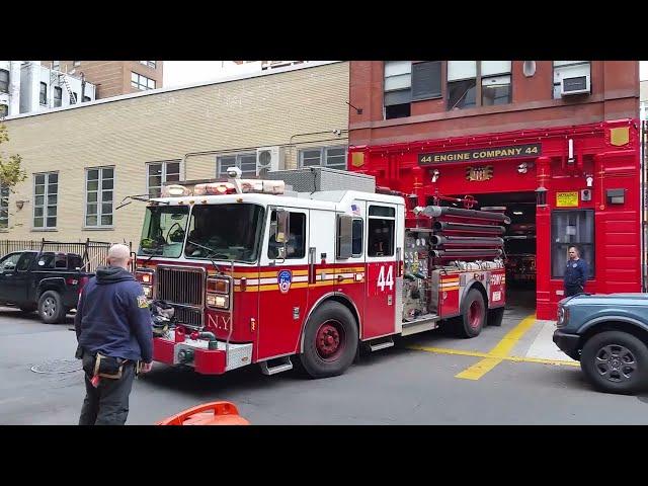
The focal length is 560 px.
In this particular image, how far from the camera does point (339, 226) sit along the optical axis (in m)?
7.77

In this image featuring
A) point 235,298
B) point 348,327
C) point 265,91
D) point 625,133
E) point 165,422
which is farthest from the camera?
point 265,91

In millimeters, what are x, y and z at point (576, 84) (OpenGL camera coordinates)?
(5955, 3736, -13133)

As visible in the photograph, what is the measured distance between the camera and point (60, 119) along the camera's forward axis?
23.5 metres

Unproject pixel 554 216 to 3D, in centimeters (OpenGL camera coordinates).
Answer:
(560, 65, -1355)

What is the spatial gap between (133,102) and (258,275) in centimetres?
1703

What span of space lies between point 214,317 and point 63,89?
5012 centimetres

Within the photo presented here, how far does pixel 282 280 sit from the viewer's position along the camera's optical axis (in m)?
6.93

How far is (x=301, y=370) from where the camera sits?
7.57 m

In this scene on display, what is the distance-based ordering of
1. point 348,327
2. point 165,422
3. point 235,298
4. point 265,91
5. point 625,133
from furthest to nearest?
point 265,91, point 625,133, point 348,327, point 235,298, point 165,422

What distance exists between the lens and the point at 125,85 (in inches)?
2045

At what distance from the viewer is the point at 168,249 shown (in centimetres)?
745

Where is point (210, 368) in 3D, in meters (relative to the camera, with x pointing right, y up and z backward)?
(-1.28, -1.40, -6.26)

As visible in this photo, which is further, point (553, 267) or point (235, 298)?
point (553, 267)

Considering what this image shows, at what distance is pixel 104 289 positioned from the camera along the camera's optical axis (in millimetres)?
4332

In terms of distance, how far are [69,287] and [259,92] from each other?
29.8ft

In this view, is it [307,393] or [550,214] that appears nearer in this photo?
[307,393]

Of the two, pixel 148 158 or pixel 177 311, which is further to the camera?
pixel 148 158

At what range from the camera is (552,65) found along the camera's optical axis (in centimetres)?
1375

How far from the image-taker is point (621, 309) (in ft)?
22.6

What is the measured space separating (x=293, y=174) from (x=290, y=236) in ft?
5.45

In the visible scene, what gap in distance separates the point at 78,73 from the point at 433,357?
52.8 metres

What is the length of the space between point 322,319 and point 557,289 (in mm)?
8197
